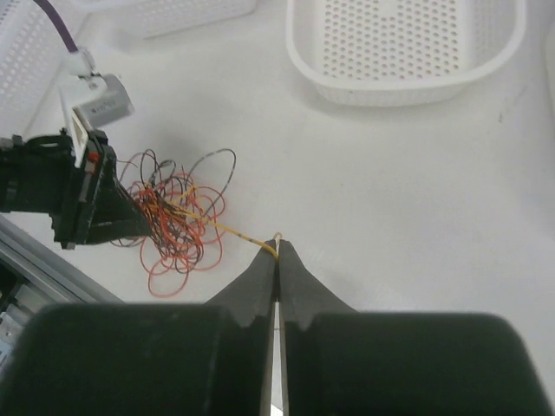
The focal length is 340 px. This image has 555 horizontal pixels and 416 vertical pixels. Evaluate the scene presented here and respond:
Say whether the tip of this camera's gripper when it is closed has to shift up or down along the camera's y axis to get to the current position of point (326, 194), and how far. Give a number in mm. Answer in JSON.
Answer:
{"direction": "up", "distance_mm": 40}

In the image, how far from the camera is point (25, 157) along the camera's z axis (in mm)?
275

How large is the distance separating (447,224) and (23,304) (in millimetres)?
557

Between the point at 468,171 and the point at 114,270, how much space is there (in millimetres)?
462

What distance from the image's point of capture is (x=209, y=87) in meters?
0.488

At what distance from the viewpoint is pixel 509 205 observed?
1.233 ft

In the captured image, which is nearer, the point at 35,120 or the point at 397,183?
the point at 397,183

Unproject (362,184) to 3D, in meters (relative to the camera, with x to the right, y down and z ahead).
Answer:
(0.102, -0.035, 0.412)

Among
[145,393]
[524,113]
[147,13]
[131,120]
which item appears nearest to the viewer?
[145,393]

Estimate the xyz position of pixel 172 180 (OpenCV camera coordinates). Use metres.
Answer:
(-0.145, -0.043, 0.460)

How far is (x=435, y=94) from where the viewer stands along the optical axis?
378 millimetres

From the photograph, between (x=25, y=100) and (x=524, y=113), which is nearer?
(x=524, y=113)

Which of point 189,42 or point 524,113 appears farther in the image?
point 189,42

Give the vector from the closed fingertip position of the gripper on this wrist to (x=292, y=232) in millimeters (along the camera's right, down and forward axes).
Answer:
(19, 7, 264)

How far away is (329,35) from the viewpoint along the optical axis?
0.471m

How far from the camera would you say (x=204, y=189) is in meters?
0.450

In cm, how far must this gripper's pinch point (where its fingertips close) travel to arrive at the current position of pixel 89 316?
11.7

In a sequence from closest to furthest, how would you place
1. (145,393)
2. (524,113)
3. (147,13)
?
(145,393) < (524,113) < (147,13)

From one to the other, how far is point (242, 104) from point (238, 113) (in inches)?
0.61

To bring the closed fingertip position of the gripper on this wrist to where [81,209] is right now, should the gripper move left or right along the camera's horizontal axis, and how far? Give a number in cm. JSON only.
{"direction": "left", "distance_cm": 17.6}

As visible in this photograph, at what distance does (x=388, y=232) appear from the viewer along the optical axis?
1.287 feet

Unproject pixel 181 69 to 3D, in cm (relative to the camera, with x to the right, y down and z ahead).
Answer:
(-14.5, -21.4, 50.5)

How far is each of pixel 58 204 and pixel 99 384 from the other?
1.058ft

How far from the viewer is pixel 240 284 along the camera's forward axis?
9.5 cm

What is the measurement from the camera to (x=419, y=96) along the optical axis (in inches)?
15.00

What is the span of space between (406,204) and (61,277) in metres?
0.463

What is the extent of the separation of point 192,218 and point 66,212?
6.18 inches
